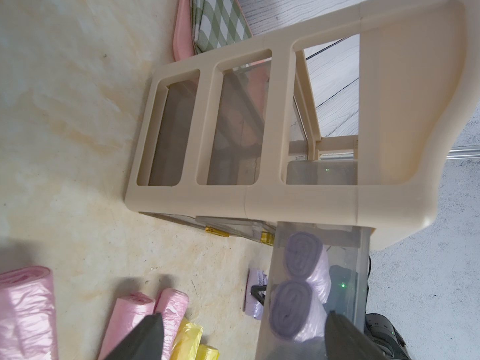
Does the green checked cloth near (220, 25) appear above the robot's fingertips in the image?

yes

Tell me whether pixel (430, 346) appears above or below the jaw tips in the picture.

below

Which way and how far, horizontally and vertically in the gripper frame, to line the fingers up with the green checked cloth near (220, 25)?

left by 2.7 cm and up by 15.2 cm

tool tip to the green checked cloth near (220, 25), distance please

41.1 cm

